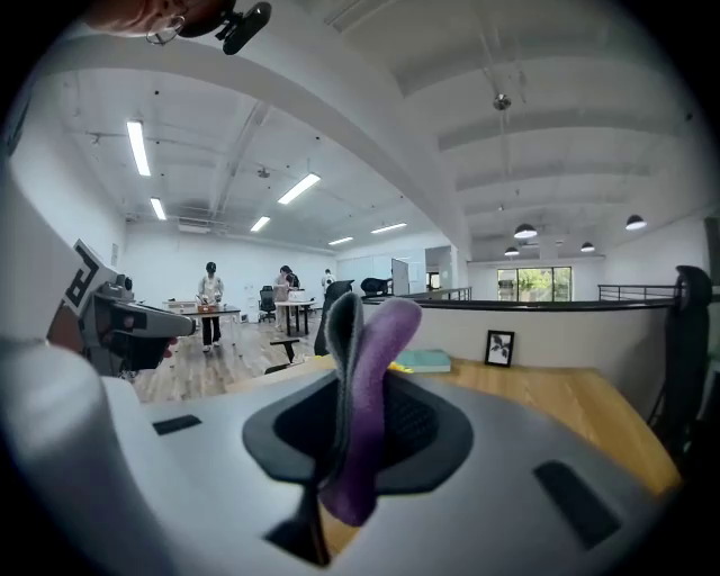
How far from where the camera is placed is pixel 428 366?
600 mm

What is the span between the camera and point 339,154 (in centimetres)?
275.2

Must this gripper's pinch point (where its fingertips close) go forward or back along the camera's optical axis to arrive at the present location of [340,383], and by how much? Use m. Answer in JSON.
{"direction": "back", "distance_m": 0.018}

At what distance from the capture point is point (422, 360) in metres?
0.648

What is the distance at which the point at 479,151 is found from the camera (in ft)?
7.388

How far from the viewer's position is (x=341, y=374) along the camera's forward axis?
9.0 cm

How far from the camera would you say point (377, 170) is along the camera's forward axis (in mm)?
1367

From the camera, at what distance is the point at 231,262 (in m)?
4.562

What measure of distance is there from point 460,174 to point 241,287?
6.706 meters

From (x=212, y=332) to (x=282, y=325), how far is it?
173.0 centimetres

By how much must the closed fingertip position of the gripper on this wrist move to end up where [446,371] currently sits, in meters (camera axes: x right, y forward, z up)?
(0.353, 0.481, -0.295)

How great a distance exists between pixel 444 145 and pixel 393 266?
104.01 inches

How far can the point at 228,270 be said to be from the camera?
14.765 ft

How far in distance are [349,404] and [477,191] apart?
495.1 cm

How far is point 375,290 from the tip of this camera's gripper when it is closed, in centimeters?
145.5

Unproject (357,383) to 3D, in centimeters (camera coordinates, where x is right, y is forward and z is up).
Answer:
(-0.1, 8.4, -5.3)

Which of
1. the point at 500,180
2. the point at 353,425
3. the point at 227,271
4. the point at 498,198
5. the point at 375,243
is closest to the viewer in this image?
the point at 353,425

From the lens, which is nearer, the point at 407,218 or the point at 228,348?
the point at 228,348

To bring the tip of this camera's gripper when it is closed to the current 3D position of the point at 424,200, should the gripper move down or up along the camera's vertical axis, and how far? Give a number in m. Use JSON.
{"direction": "up", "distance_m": 1.118}

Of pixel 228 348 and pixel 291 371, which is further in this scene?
pixel 228 348

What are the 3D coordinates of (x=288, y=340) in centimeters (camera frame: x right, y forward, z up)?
(-58.6, 131.3, -46.5)

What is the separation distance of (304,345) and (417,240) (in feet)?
14.713

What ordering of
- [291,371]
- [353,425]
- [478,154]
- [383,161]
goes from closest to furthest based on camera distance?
[353,425] < [291,371] < [383,161] < [478,154]

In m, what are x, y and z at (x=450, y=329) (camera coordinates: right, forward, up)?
(0.430, 0.727, -0.210)

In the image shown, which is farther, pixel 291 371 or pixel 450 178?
pixel 450 178

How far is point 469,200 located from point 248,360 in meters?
5.939

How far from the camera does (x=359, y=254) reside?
19.764 ft
